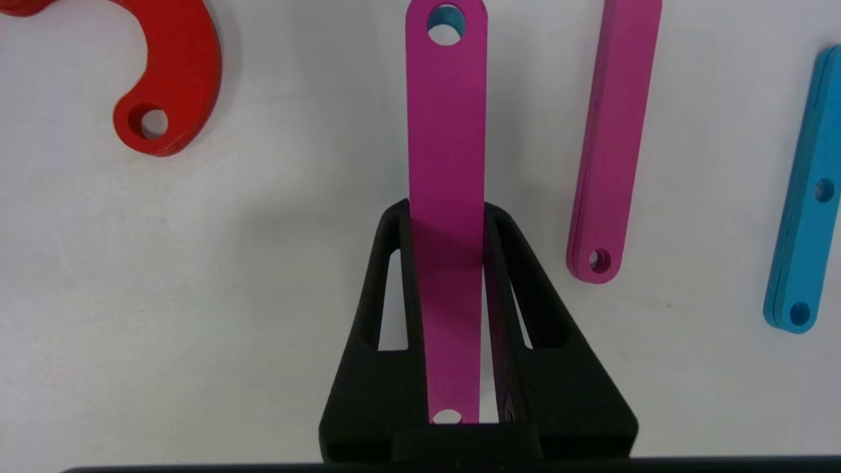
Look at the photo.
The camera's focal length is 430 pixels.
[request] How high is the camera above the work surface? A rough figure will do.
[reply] 140 millimetres.
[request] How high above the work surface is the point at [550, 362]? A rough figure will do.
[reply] 71 millimetres.
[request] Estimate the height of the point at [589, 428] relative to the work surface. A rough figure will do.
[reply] 83 millimetres.
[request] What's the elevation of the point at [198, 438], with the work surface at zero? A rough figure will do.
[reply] 0 millimetres.
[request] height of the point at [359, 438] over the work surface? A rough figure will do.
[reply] 76 millimetres.
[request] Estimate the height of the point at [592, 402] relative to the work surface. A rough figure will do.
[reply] 79 millimetres.
